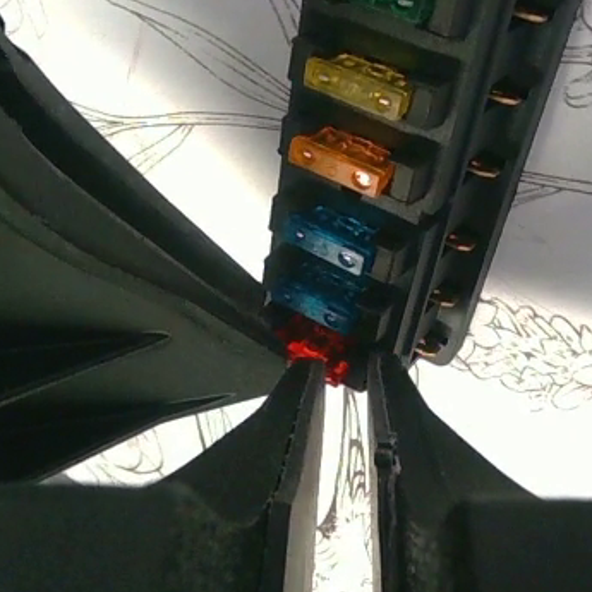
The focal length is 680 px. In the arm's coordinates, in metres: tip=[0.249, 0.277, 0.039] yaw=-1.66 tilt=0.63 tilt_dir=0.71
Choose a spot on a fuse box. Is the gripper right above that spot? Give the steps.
Fuse box: at (436, 18)
Going straight down, the gripper lands at: (328, 368)
Gap right in the picture ≈ 0.023 m
Gap up in the picture ≈ 0.073 m
Picture right, in the arm's axes = (cos(yaw), sin(yaw)) = (cos(-1.66), sin(-1.66)) = (-0.089, -0.996)
Picture up, in the arm's axes = (-sin(yaw), cos(yaw)) = (0.996, -0.089)
Move = gap right × picture right + gap up × picture up = 0.023 × (-0.089, -0.996) + 0.073 × (0.996, -0.089) = (0.071, -0.029) m
New position = tip + move = (0.249, 0.277) + (0.071, -0.029) = (0.320, 0.248) m
Distance to move = √(0.071² + (-0.029)²) = 0.077 m
Lined up (within 0.02 m)? 0.077 ≥ 0.02, so no
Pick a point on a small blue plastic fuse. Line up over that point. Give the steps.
Small blue plastic fuse: at (337, 237)
Going straight down, the gripper lands at: (328, 368)
Gap right in the picture ≈ 0.004 m
Gap up in the picture ≈ 0.032 m
Picture right, in the arm's axes = (cos(yaw), sin(yaw)) = (cos(-1.66), sin(-1.66)) = (-0.089, -0.996)
Picture up, in the arm's axes = (-sin(yaw), cos(yaw)) = (0.996, -0.089)
Move = gap right × picture right + gap up × picture up = 0.004 × (-0.089, -0.996) + 0.032 × (0.996, -0.089) = (0.032, -0.007) m
New position = tip + move = (0.249, 0.277) + (0.032, -0.007) = (0.281, 0.270) m
Distance to move = √(0.032² + (-0.007)²) = 0.033 m
Lined up to begin with (within 0.02 m)? 0.033 ≥ 0.02, so no
